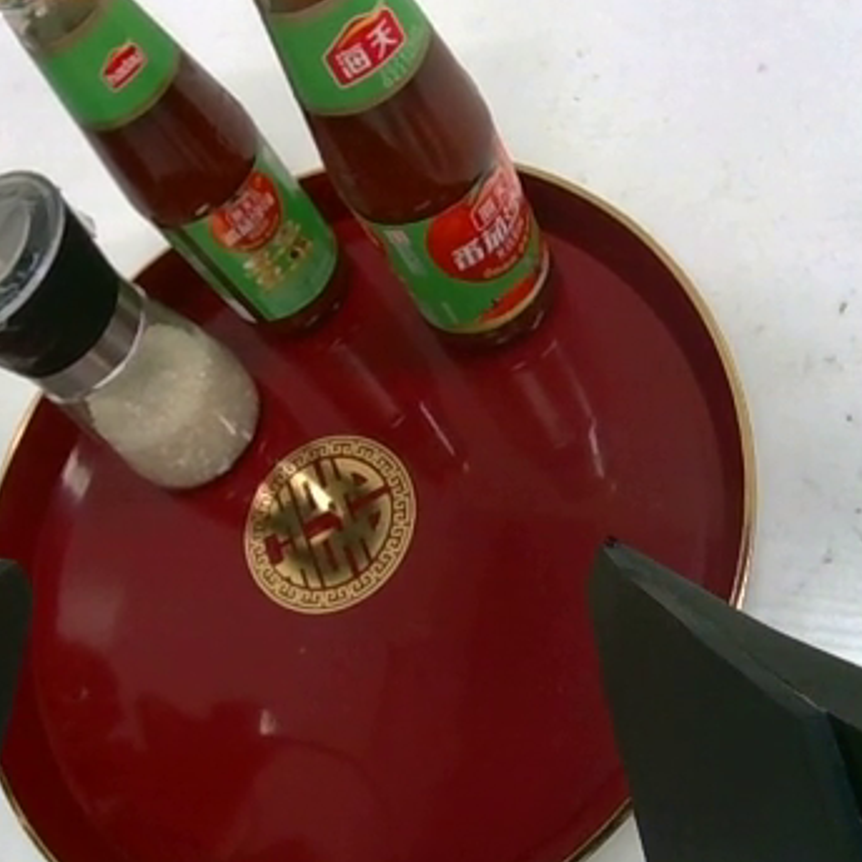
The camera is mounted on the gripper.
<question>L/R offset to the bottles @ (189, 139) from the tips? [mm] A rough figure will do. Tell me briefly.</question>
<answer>42 millimetres to the left, more or less.</answer>
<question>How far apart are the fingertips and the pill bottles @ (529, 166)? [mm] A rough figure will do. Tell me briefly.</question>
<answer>I can't see the pill bottles here.</answer>
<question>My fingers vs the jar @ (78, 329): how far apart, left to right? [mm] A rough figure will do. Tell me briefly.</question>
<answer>Roughly 78 millimetres to the left.</answer>
